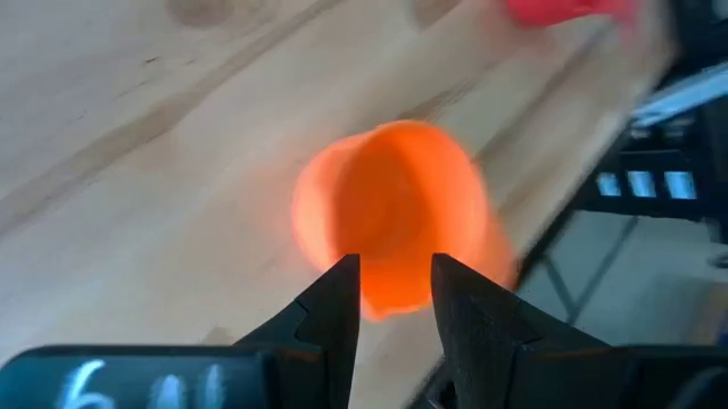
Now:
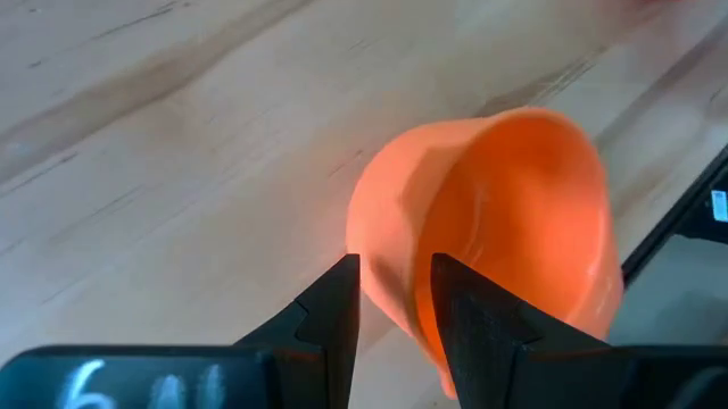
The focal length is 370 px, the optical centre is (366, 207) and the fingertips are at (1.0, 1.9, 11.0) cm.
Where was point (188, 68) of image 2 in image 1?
[177, 111]
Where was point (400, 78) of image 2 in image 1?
[329, 103]
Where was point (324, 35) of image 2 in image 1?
[273, 77]
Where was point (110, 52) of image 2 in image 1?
[121, 108]
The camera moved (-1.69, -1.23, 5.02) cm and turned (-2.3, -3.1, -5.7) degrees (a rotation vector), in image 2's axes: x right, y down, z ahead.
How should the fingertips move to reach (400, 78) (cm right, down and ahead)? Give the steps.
Match in image 1: (329, 103)
Lens distortion: small
Corrected for the turn = (329, 103) rotated by (2.3, 3.1, 5.7) degrees = (360, 85)
Shift in x = 360 - 400 = -40 px
Pixels from centre = 360 - 366 = -6 px
Depth = (focal length * move right - pixels from centre * move ahead) / shift = (370 * (-1.69) - (-6) * 5.02) / (-40) = (-625.3 - (-30.12)) / (-40) = -595.18 / (-40) = 14.9 cm
Right of the camera = (x - centre x) * depth / focal length = (400 - 366) * 14.9 / 370 = 1.4 cm
Down from the camera = (y - centre y) * depth / focal length = (78 - 207) * 14.9 / 370 = -5.2 cm
From the fingertips = (right, down, depth) - fingertips = (1.4, -5.2, 14.9) - (1.0, 1.9, 11.0) = (0.4, -7.1, 3.9) cm
Is that point where the fingertips would close? no
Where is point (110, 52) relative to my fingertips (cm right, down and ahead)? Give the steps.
Match in image 1: (121, 108)
Lens distortion: small
Corrected for the turn = (121, 108) rotated by (2.3, 3.1, 5.7) degrees = (157, 73)
Shift in x = 157 - 110 = 47 px
Pixels from centre = 157 - 366 = -209 px
Depth = (focal length * move right - pixels from centre * move ahead) / shift = (370 * (-1.69) - (-209) * 5.02) / 47 = (-625.3 - (-1049.18)) / 47 = 423.88 / 47 = 9.0 cm
Right of the camera = (x - centre x) * depth / focal length = (110 - 366) * 9.0 / 370 = -6.2 cm
Down from the camera = (y - centre y) * depth / focal length = (52 - 207) * 9.0 / 370 = -3.8 cm
From the fingertips = (right, down, depth) - fingertips = (-6.2, -3.8, 9.0) - (1.0, 1.9, 11.0) = (-7.2, -5.7, -2.0) cm
Is that point where the fingertips would close? no
